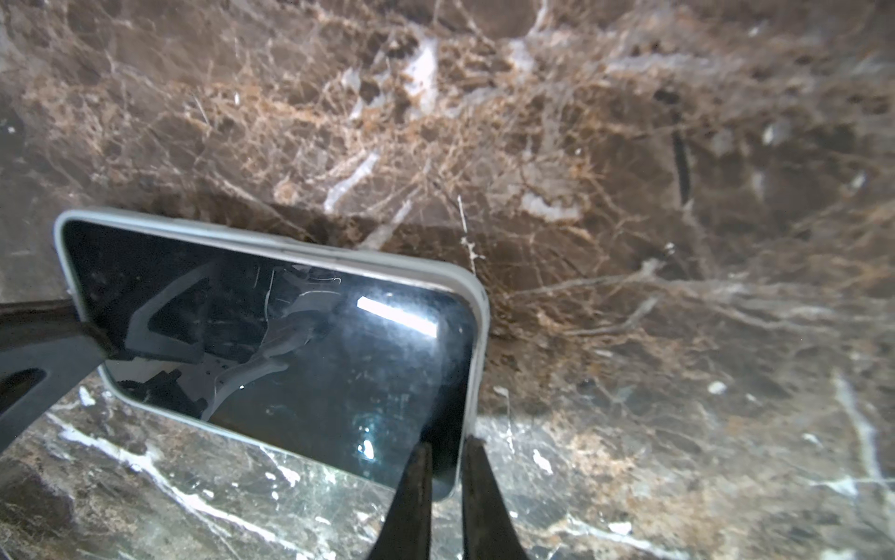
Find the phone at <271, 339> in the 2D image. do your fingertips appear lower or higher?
Lower.
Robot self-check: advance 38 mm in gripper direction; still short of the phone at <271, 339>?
No.
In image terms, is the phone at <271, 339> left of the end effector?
Yes.
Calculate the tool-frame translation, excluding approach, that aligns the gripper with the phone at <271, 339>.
57 mm to the left; 24 mm up.
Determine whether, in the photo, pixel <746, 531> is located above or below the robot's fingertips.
Below.
